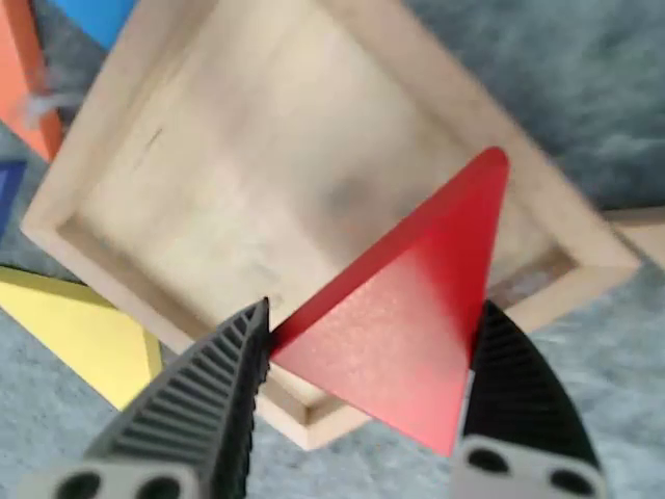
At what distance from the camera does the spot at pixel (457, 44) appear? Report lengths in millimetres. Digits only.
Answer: 108
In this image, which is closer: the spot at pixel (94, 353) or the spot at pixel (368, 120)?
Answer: spot at pixel (368, 120)
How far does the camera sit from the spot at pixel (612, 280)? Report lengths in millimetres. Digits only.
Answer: 118
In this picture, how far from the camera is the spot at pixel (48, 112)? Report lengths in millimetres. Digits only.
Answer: 143
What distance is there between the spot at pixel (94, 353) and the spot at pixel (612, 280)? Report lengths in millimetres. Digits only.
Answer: 188
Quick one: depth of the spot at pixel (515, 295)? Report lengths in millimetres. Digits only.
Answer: 131
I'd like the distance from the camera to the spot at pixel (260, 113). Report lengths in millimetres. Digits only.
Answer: 129
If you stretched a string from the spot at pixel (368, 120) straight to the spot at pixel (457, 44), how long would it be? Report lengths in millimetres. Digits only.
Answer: 26
